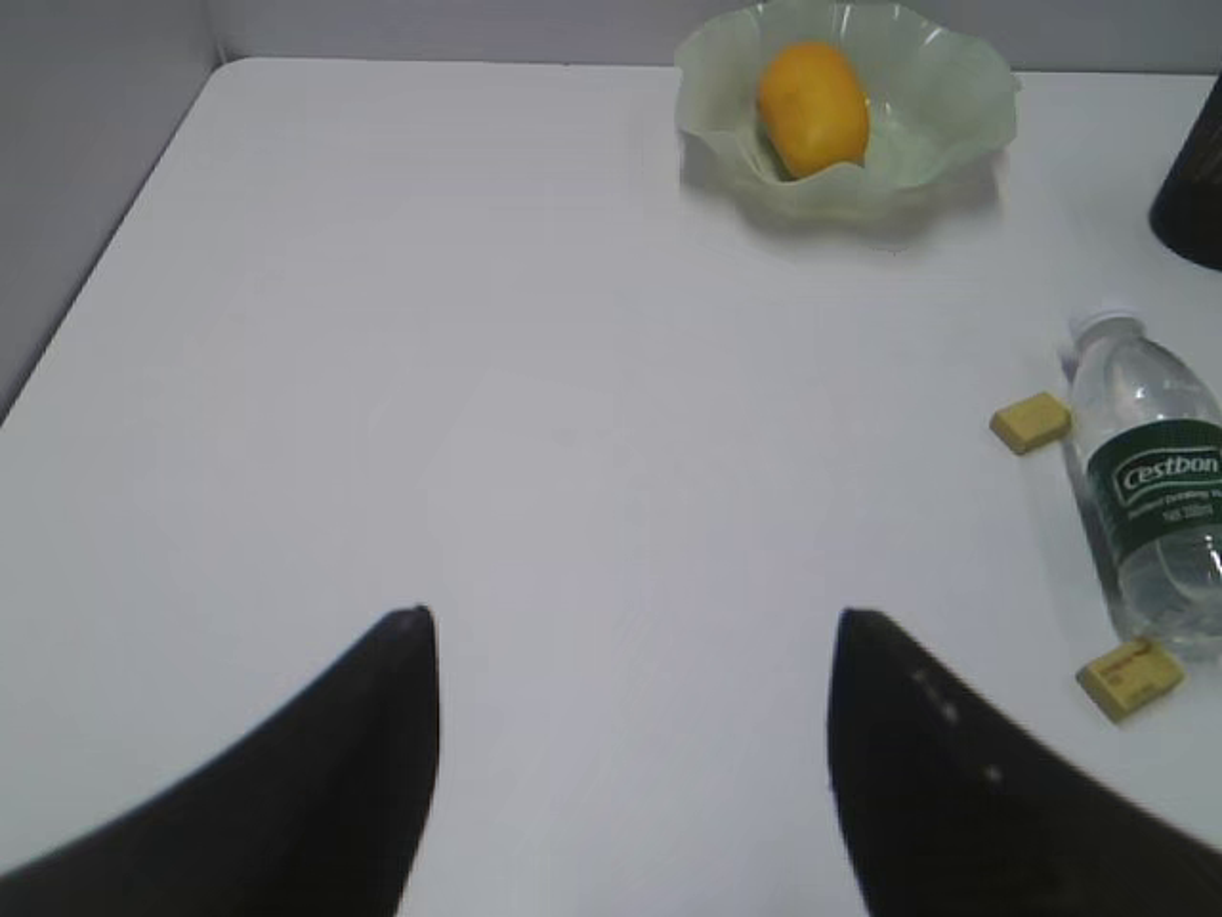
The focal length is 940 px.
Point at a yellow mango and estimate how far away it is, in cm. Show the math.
Pixel: (808, 100)
Opposite edges: (762, 119), (864, 95)
Size in pixels = √((864 - 762)² + (119 - 95)²) = 105 px
Physical size ≈ 6.2 cm
Distance from the camera = focal length × physical size / size in pixels = 940 × 6.2 / 105 = 55.5 cm
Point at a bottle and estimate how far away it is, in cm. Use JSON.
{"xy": [1148, 419], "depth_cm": 39.3}
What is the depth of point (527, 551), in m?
0.410
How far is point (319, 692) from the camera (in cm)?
9.4
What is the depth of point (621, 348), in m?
0.492
